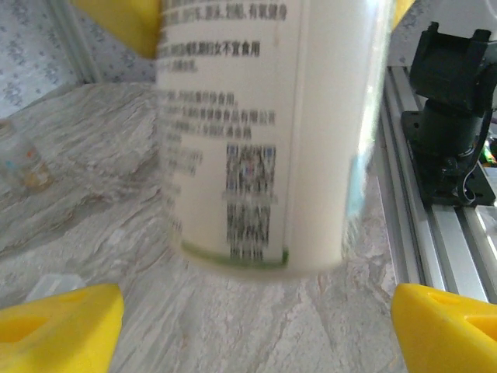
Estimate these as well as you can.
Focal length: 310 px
> Looking through the wrist camera, do I go up or down to face the label at 227,62 head-on?
up
> How far is the label at 227,62 from where the picture was taken?
about 50 mm
> how much up/down does the arm need to go, in the gripper's frame, to face the white bottle at 269,83 straight on
65 mm up
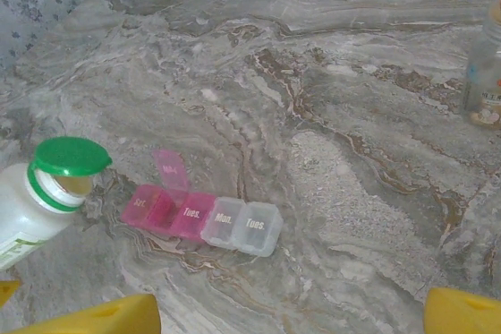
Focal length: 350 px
> How far is the bottle at 42,192 from where the picture was taken?
about 196 mm
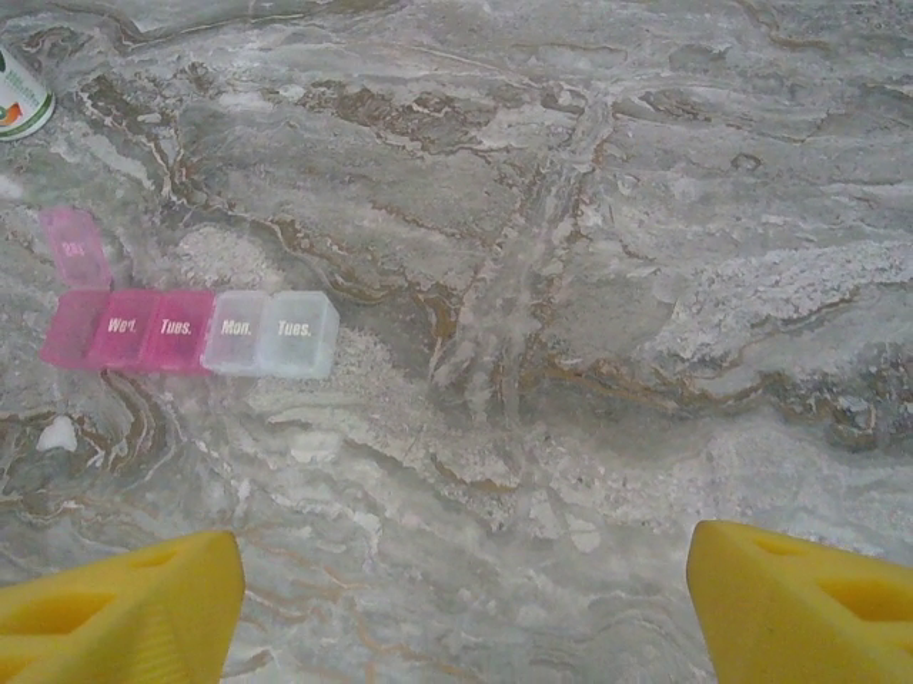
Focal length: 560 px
> How far is the white bottle from where the picture was taken?
about 344 mm
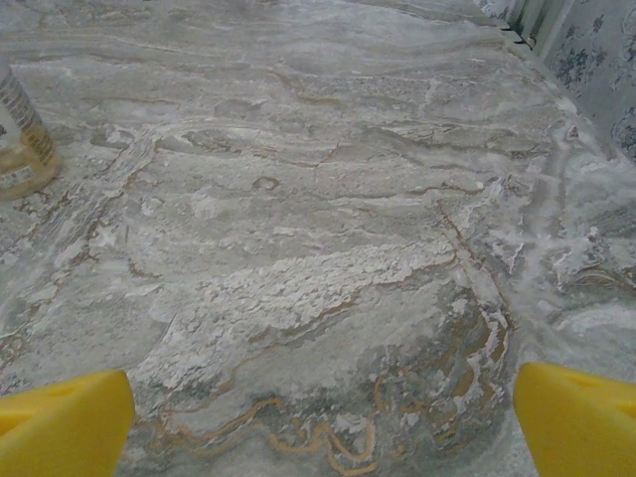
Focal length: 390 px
> How far is the bottle from where the picture was taken?
about 196 mm
